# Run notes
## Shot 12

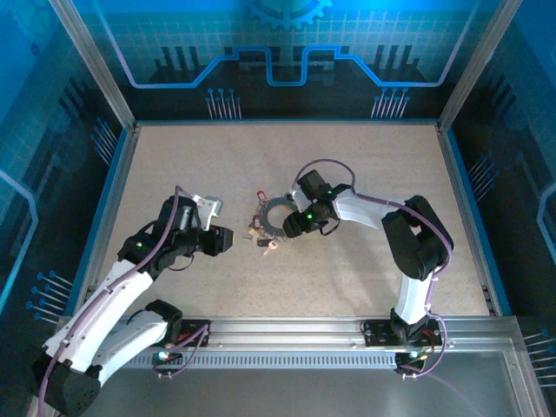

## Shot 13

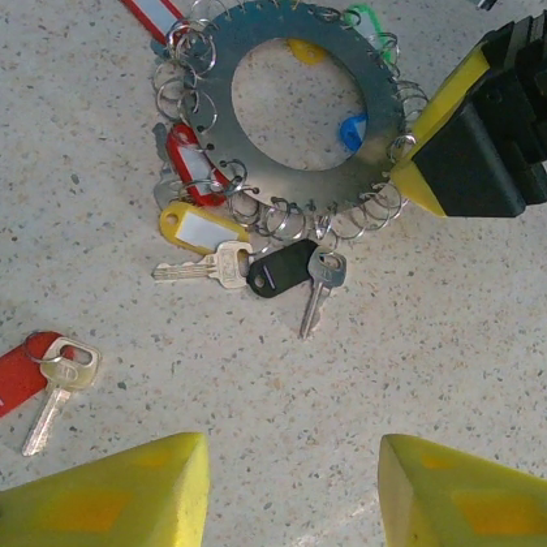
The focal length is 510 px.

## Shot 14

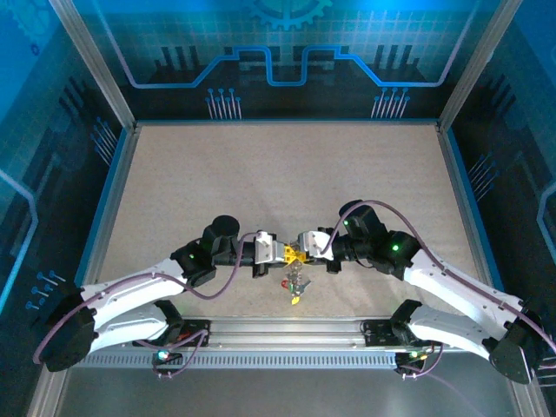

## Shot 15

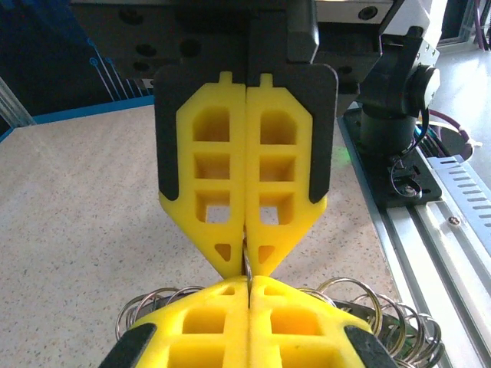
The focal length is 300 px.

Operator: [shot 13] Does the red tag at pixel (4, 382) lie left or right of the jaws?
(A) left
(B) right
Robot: A
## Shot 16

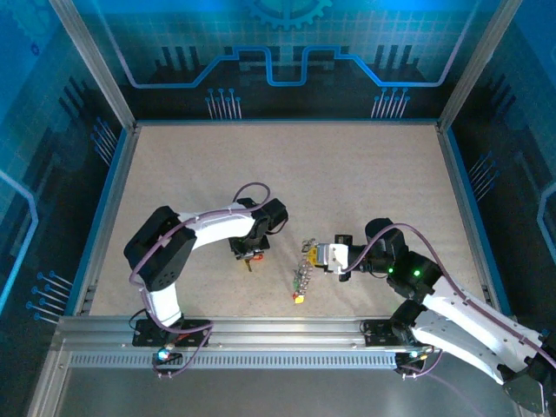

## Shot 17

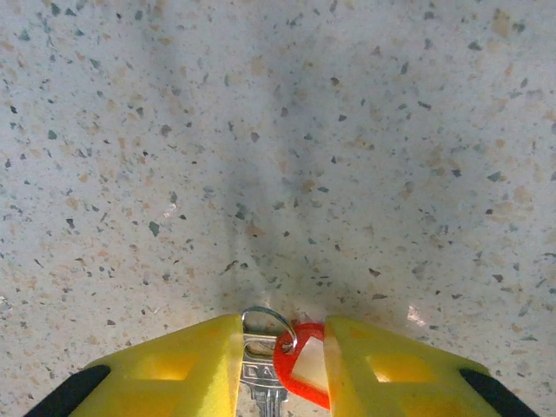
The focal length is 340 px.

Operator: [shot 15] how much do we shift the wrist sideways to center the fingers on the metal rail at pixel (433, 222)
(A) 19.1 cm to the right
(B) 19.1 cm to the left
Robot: A
